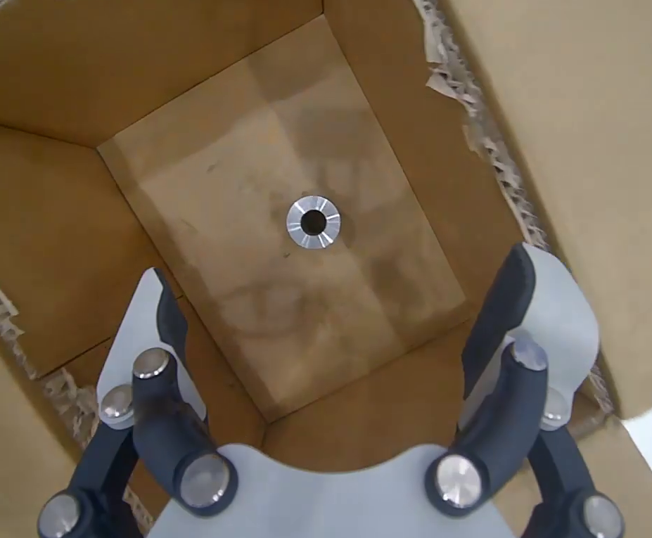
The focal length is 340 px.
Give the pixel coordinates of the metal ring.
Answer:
[315, 224]

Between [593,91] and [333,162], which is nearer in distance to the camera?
[593,91]

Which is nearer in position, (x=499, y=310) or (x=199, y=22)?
(x=499, y=310)

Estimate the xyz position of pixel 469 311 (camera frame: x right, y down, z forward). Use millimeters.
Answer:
(130, 44, 307)

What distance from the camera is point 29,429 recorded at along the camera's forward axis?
153 millimetres

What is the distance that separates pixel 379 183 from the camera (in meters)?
0.29

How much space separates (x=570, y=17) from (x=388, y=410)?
0.849 feet

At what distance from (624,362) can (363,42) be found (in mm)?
232

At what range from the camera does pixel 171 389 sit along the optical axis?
84 mm

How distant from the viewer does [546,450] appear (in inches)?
3.22

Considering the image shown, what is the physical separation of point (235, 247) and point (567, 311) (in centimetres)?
26.1

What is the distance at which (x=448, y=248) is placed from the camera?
0.905 ft

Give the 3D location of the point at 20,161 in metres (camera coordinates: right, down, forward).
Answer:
(-0.188, -0.065, 0.205)

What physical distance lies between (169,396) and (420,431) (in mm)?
186

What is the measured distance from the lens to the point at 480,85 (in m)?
0.13

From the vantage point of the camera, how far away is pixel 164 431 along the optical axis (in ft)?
0.24

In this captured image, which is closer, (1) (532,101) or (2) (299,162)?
(1) (532,101)

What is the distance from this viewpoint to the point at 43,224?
0.20 metres
